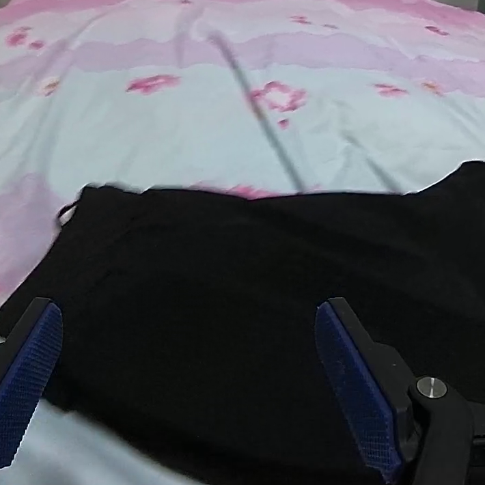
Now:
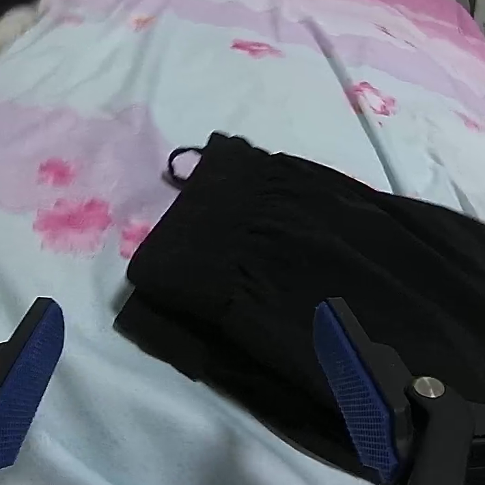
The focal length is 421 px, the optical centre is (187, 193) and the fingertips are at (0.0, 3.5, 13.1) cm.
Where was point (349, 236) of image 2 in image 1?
[209, 256]
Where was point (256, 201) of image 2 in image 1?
[113, 245]
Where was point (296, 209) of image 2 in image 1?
[153, 243]
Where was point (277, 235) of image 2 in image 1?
[129, 273]
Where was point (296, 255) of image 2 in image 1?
[147, 289]
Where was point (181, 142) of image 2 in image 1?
[67, 200]
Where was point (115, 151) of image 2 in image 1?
[4, 225]
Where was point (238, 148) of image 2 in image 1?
[106, 196]
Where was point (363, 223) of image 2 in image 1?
[237, 239]
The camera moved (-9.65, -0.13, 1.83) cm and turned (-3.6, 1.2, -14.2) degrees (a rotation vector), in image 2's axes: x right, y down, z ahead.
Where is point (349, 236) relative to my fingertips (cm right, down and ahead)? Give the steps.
In image 1: (209, 256)
Lens distortion: small
With the camera's turn undone = (209, 256) rotated by (3.6, -1.2, 14.2) degrees = (187, 232)
Parallax in x = 187 − 349 = -162 px
Pixels from centre = 187 − 187 = 0 px
Depth = (focal length × move right − pixels from centre × move ahead) / parallax = (421 × (-9.65) − 0 × 1.83) / (-162) = (-4062.65 − 0) / (-162) = -4062.65 / (-162) = 25.1 cm
Right of the camera ≈ 10.2 cm
Down from the camera ≈ 2.7 cm
From the fingertips = (right, down, depth) − fingertips = (10.2, 2.7, 25.1) − (0.0, 3.5, 13.1) = (10.2, -0.8, 12.0) cm
Between the fingers? no
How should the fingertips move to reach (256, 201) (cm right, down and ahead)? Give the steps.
In image 1: (113, 245)
Lens distortion: small
With the camera's turn undone = (113, 245) rotated by (3.6, -1.2, 14.2) degrees = (97, 198)
Parallax in x = 97 − 256 = -159 px
Pixels from centre = 97 − 187 = -90 px
Depth = (focal length × move right − pixels from centre × move ahead) / parallax = (421 × (-9.65) − (-90) × 1.83) / (-159) = (-4062.65 − (-164.7)) / (-159) = -3897.95 / (-159) = 24.5 cm
Right of the camera = (x − centre x) × depth / focal length = (256 − 187) × 24.5 / 421 = 4.0 cm
Down from the camera = (y − centre y) × depth / focal length = (201 − 193) × 24.5 / 421 = 0.5 cm
From the fingertips = (right, down, depth) − fingertips = (4.0, 0.5, 24.5) − (0.0, 3.5, 13.1) = (4.0, -3.0, 11.4) cm
Between the fingers? no
